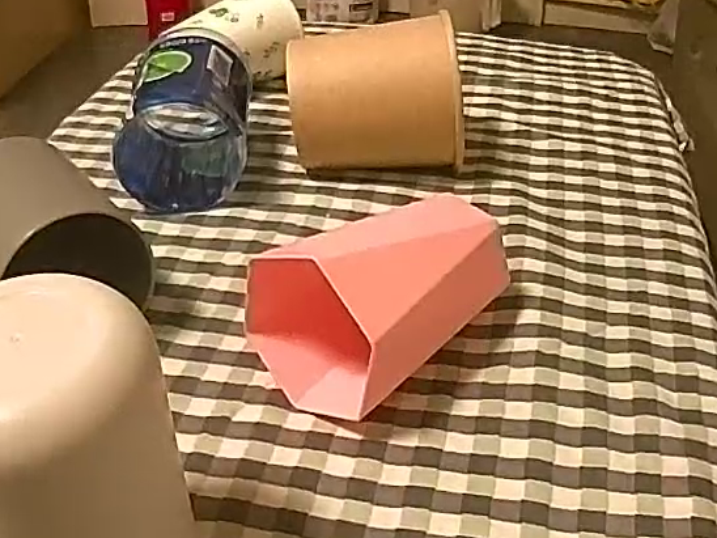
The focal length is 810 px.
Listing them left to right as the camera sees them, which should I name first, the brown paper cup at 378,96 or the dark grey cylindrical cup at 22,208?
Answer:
The dark grey cylindrical cup
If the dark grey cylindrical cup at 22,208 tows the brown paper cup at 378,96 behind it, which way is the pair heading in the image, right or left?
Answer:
Left
